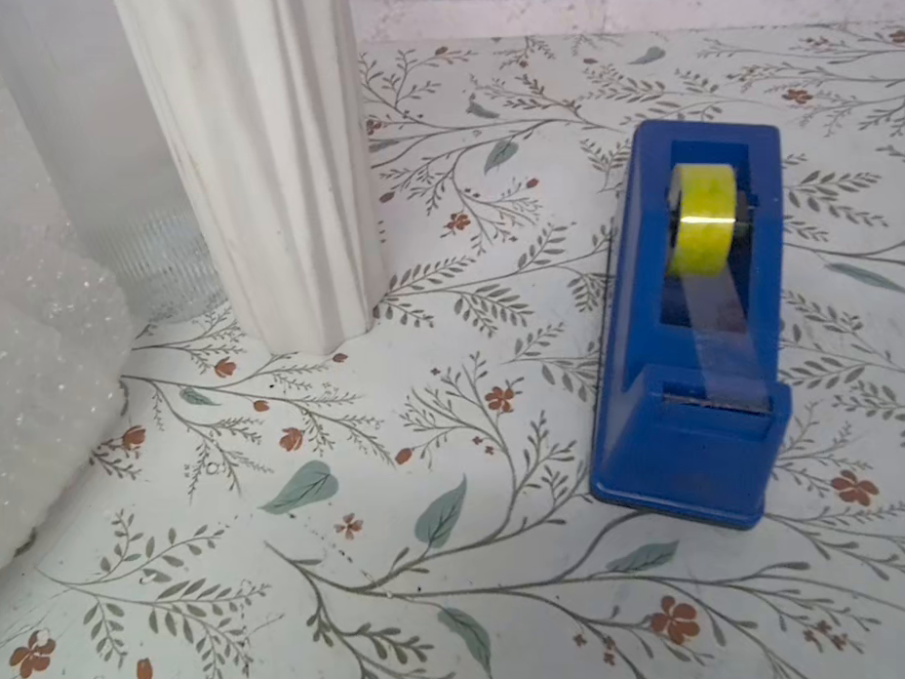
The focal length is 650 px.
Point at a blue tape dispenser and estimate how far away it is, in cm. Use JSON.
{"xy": [693, 399], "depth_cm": 21.3}
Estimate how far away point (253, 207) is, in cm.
25.6
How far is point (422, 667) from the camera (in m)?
0.237
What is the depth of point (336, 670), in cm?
24.1
